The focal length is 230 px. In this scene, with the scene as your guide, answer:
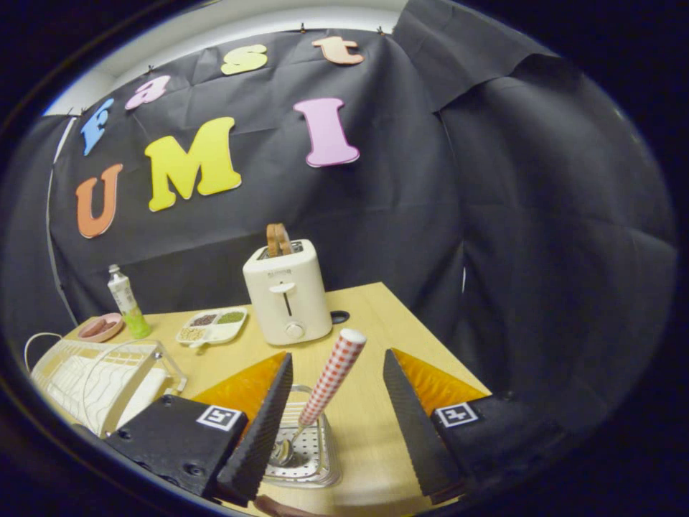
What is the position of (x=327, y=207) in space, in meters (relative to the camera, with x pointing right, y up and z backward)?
(-0.048, 0.169, -0.660)

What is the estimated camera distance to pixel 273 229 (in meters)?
0.412

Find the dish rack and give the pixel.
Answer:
[95,380]

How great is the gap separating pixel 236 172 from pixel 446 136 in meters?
0.708

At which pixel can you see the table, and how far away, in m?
(375, 316), 0.440 m

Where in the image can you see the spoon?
(323, 398)

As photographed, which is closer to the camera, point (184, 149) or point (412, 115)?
point (184, 149)

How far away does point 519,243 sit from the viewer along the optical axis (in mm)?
457

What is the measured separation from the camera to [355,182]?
2.151 ft

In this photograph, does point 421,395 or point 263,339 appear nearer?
point 421,395

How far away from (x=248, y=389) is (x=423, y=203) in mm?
719

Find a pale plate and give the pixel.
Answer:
(148, 391)

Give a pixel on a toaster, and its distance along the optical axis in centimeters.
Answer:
[287,291], 32.0 centimeters

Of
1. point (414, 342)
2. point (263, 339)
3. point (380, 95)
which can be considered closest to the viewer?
point (414, 342)

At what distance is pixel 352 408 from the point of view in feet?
0.685

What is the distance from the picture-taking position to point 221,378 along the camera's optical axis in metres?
0.271

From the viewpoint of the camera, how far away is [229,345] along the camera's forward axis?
0.364 metres

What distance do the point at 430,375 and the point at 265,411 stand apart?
0.085 metres

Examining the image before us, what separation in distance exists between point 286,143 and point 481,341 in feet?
3.198

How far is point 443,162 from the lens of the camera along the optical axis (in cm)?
65.4

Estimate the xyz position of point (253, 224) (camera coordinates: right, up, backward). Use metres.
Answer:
(-0.263, 0.115, -0.631)

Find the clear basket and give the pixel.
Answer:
(310, 459)

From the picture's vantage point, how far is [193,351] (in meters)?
0.336
